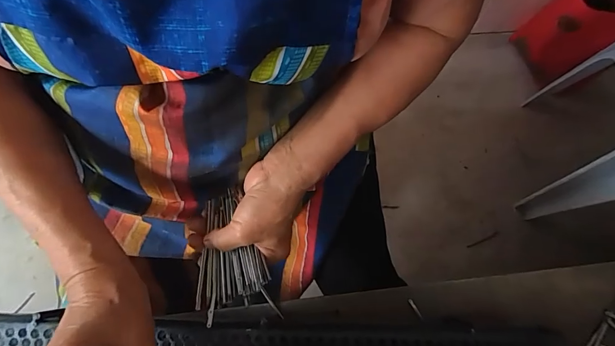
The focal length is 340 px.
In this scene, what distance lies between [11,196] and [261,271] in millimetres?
209

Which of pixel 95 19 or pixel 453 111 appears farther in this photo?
pixel 453 111

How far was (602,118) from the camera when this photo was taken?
0.995 meters

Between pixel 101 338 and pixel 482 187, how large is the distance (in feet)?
3.321

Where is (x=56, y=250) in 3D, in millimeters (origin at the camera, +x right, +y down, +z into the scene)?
(-202, 62, 273)

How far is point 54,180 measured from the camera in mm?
280

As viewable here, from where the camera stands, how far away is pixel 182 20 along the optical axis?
17.6 cm

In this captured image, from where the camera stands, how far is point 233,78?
0.868 ft

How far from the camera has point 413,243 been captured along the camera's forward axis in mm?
949

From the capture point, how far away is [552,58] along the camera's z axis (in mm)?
960

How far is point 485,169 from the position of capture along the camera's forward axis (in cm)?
101.3

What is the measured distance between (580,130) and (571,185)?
15.75 inches

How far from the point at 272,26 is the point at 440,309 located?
14.97 inches

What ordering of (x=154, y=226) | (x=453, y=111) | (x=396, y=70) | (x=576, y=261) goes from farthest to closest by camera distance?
(x=453, y=111) → (x=576, y=261) → (x=154, y=226) → (x=396, y=70)

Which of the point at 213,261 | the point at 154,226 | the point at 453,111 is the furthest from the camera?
the point at 453,111

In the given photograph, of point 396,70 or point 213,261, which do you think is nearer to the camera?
point 396,70

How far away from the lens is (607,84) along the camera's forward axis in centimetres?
101.8

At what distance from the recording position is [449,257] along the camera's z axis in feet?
3.074

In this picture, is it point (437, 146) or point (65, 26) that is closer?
point (65, 26)

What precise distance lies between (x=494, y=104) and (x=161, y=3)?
1096 millimetres

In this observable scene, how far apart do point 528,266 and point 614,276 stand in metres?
0.519

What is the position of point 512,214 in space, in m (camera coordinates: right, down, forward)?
(0.583, 0.117, 0.968)

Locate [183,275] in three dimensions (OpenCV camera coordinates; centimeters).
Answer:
(-17.8, 14.6, 48.8)
